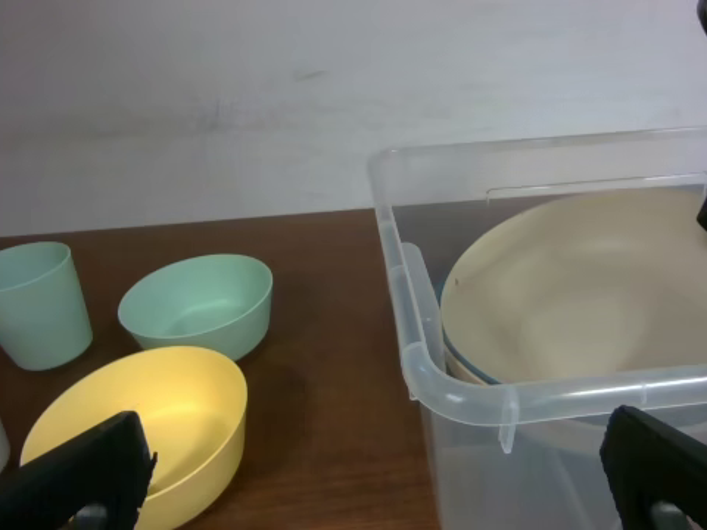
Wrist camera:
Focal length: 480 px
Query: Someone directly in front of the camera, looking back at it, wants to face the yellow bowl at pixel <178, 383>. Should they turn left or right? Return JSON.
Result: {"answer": "right"}
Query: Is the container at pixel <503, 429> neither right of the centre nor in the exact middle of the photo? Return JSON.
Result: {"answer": "no"}
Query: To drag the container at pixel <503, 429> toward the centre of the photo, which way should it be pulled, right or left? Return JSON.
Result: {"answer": "left"}
